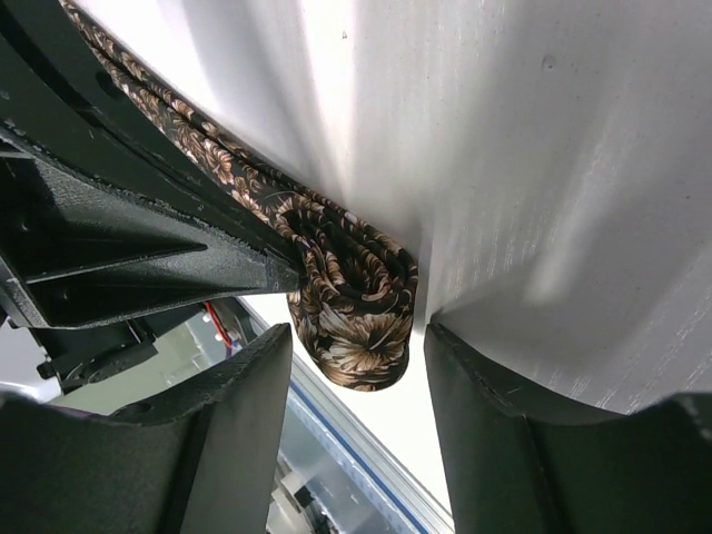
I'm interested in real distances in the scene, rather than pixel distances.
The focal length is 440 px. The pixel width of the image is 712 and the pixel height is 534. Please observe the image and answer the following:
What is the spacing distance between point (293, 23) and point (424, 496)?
0.244m

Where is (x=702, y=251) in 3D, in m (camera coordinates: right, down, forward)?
(0.060, -0.004, 0.072)

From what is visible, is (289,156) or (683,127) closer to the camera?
(683,127)

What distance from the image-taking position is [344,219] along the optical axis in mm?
148

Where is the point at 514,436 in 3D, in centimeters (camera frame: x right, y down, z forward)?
(2.5, 2.6, 6.8)

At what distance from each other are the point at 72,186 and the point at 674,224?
0.466 feet

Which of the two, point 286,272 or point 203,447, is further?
point 286,272

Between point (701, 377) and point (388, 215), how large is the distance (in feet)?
0.290

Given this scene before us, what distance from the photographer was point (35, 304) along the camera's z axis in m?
0.128

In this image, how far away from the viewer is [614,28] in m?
0.064

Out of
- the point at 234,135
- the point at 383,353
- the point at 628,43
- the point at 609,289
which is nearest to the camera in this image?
the point at 628,43

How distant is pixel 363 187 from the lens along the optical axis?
0.454ft

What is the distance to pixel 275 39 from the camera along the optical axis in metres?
0.133

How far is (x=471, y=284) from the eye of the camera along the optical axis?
12.2 centimetres

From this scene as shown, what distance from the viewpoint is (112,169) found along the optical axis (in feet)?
0.360

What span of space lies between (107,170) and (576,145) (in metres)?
0.111

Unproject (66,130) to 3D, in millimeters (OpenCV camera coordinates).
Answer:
(-70, -35, 100)

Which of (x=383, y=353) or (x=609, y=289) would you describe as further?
(x=383, y=353)

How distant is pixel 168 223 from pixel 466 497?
112 millimetres

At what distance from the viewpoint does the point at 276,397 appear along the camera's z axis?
12.4 cm

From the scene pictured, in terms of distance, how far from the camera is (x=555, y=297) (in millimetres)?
101

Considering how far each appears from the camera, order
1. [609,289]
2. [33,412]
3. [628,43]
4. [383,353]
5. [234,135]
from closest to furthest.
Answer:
1. [33,412]
2. [628,43]
3. [609,289]
4. [383,353]
5. [234,135]
